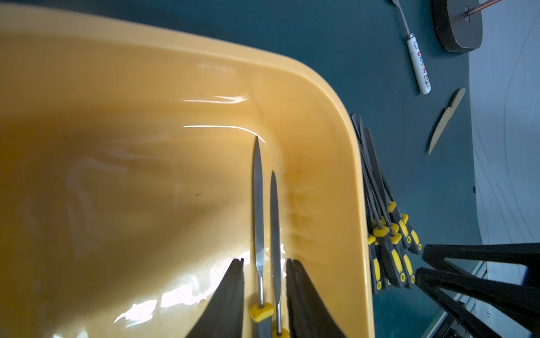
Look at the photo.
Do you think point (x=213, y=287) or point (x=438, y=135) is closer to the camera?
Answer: Point (x=213, y=287).
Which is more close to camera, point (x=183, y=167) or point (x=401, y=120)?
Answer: Point (x=183, y=167).
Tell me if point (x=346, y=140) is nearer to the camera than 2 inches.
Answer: No.
